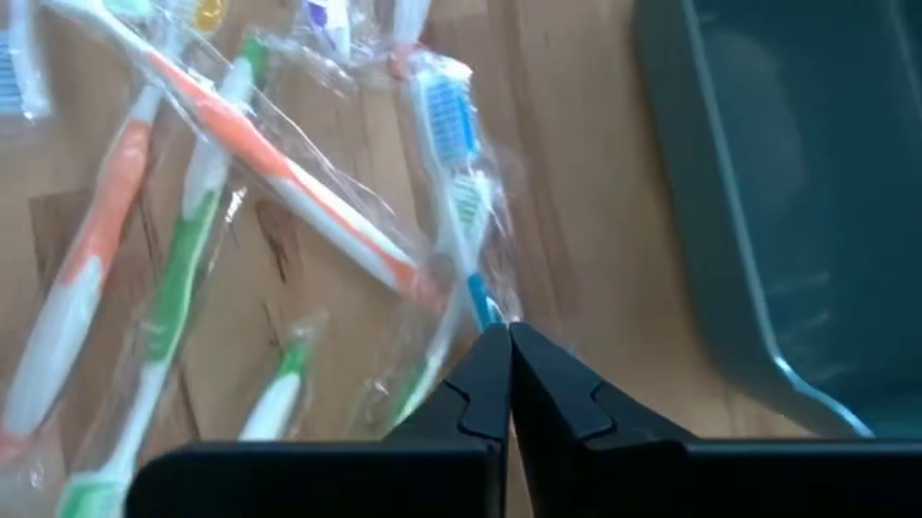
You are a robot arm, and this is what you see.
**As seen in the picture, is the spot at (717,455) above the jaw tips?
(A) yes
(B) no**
B

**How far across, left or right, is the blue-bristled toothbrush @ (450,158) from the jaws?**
left by 0.018 m

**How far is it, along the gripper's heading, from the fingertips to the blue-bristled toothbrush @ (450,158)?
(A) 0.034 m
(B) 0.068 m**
B

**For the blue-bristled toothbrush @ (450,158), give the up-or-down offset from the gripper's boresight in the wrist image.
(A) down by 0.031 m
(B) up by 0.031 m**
B

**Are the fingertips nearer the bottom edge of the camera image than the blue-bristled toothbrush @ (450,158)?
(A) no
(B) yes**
B

